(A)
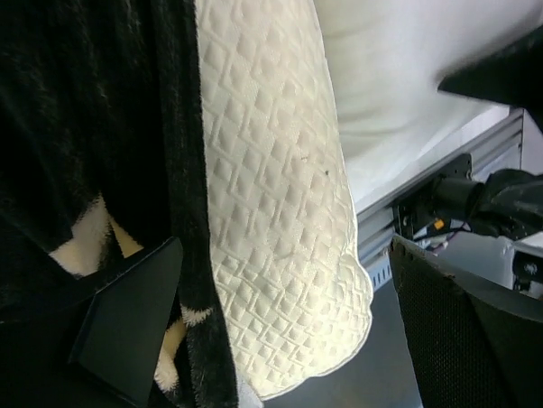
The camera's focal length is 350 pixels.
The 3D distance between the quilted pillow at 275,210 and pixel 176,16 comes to 4.0 inches.
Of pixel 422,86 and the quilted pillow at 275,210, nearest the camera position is the quilted pillow at 275,210.
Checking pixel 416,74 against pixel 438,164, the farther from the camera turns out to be pixel 438,164.
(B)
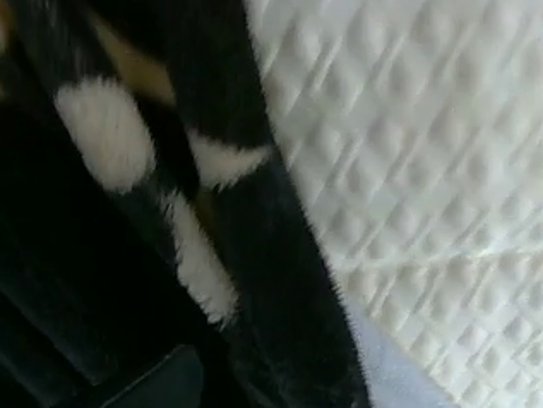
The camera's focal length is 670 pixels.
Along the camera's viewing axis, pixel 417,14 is 6.4 inches out.
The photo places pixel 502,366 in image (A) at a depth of 2.7 inches.
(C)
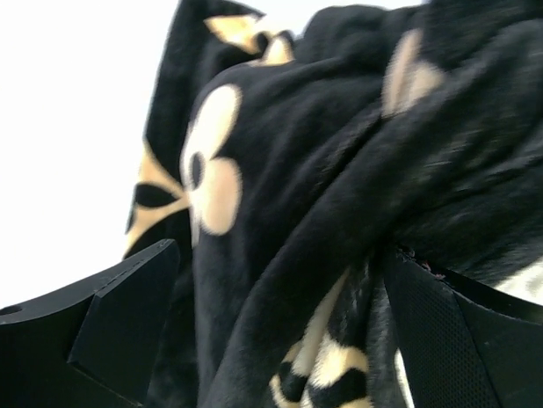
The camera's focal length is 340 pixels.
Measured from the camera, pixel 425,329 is 4.1 inches away.
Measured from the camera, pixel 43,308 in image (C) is 3.0 inches away.
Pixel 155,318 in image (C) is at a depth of 5.0 inches.
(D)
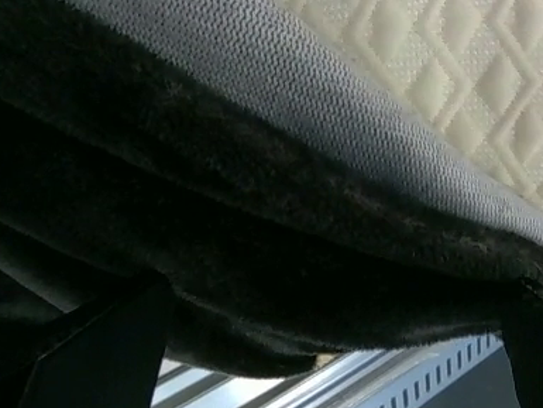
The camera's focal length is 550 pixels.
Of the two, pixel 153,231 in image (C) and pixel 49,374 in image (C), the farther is pixel 153,231 in image (C).
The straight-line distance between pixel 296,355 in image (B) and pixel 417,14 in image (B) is 3.7 inches.
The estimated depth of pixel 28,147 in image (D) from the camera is 5.2 inches.
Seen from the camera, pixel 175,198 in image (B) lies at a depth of 6.8 inches.
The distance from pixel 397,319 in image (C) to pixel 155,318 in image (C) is 3.5 inches.
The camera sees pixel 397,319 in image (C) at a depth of 5.0 inches.
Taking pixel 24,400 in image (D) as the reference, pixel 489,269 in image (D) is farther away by 1.7 inches.
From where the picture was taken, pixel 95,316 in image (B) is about 7.6 inches away.
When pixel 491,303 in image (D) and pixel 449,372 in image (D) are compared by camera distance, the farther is pixel 449,372 in image (D).
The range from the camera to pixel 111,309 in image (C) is 3.7 inches.
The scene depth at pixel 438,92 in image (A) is 10.0 inches.
